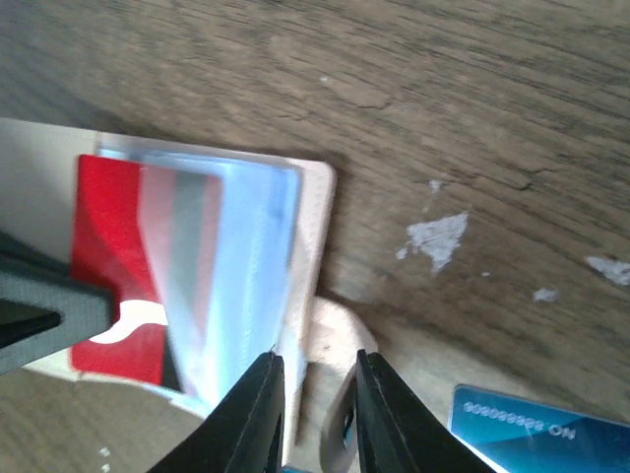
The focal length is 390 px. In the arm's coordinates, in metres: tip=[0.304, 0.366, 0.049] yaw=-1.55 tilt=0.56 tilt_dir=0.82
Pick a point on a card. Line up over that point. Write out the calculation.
Card: at (522, 436)
Spot straight below the gripper: (356, 341)
Gap right in the image ≈ 0.047 m
Gap up in the image ≈ -0.022 m
Image right, in the arm's axes = (cos(yaw), sin(yaw)) = (cos(-1.55), sin(-1.55)) = (0.021, -1.000)
Image up, in the arm's axes = (-sin(yaw), cos(yaw)) = (1.000, 0.021)
Move = gap right × image right + gap up × image up = 0.047 × (0.021, -1.000) + (-0.022) × (1.000, 0.021) = (-0.021, -0.047) m
Target = tip + move = (0.304, 0.366) + (-0.021, -0.047) = (0.283, 0.319) m
Length of the move = √((-0.021)² + (-0.047)²) = 0.051 m
Lined up before the move (within 0.02 m)? 0.051 ≥ 0.02, so no
